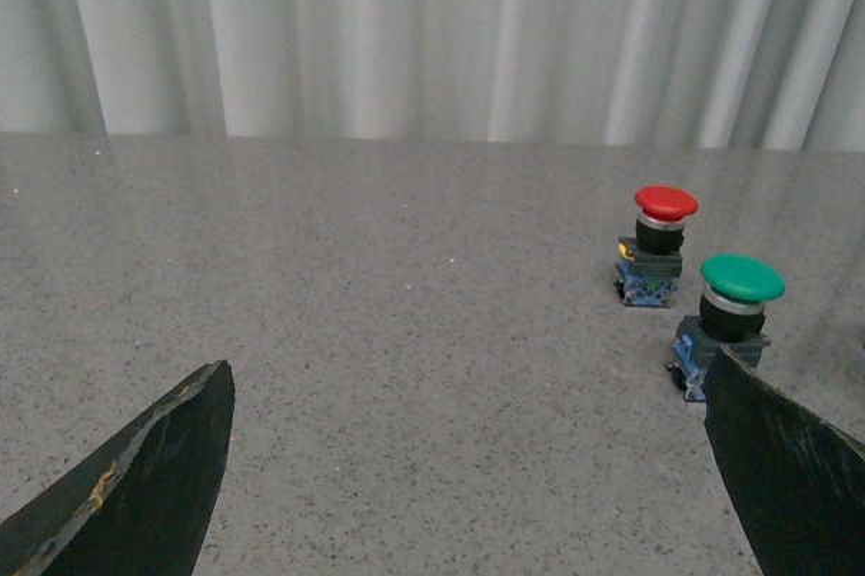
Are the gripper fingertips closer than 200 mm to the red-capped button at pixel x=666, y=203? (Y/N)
N
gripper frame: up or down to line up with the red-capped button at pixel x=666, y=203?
You'd move down.
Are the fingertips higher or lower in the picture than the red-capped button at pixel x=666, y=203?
The fingertips are lower in the picture.
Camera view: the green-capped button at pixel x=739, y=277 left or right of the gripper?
I'm going with right.
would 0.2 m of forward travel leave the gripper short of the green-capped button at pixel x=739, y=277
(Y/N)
N
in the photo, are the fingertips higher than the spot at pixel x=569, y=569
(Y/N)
Y.
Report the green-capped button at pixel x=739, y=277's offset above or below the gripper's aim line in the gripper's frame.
It's 80 mm down.
